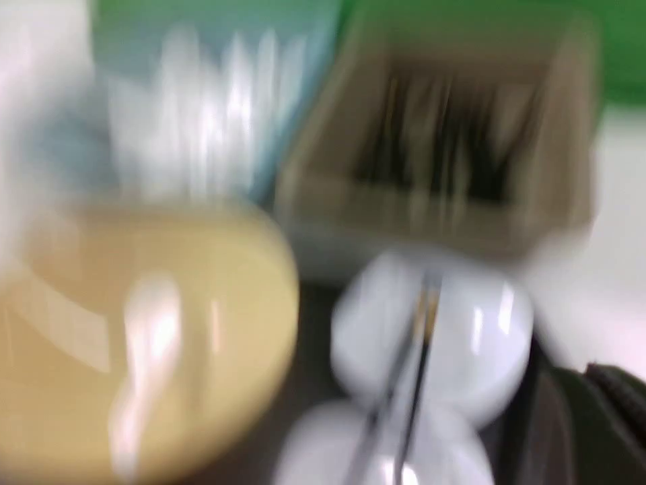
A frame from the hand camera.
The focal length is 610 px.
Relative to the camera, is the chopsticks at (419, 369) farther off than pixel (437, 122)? no
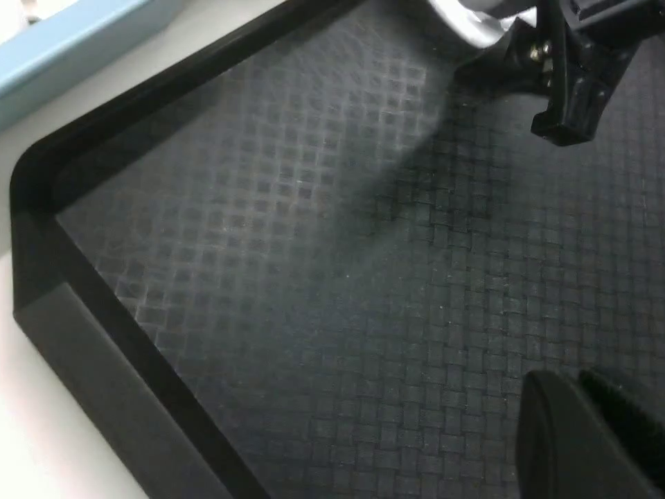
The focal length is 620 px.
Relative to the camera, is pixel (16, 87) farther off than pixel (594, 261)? no
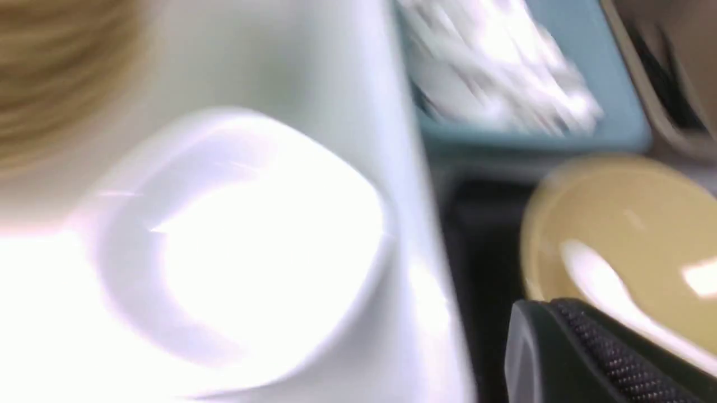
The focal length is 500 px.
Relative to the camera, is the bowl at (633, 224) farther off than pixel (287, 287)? yes
